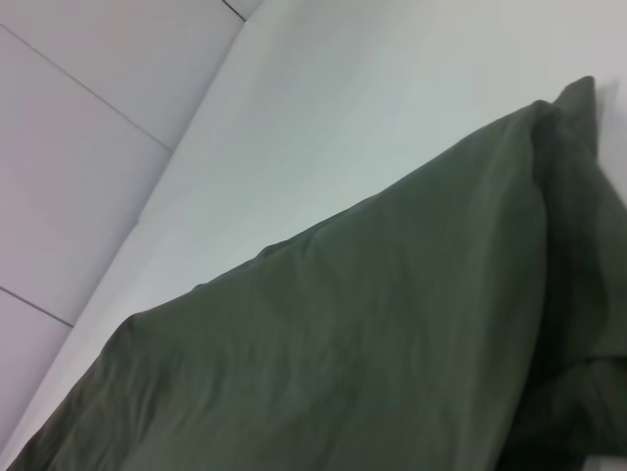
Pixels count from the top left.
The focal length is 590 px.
The surface at x=601, y=28 vs the surface at x=182, y=206: is the first one nearer the camera? (yes/no)
yes
Pick the farther one: the surface at x=21, y=168 or the surface at x=293, y=178.
surface at x=21, y=168
If you stretched a string from the surface at x=188, y=95 straight to the surface at x=293, y=178, how long would it be, in cm? Number only.
76.9
Which is the far one, the surface at x=95, y=75 or the surface at x=323, y=19?
surface at x=95, y=75
Could you estimate how far the surface at x=188, y=95 is from the camera, in cm? Number only.
125.3
Not the pixel distance, the real one: how far is the surface at x=95, y=75 from the surface at x=601, y=28, in cm? Number only.
100.3
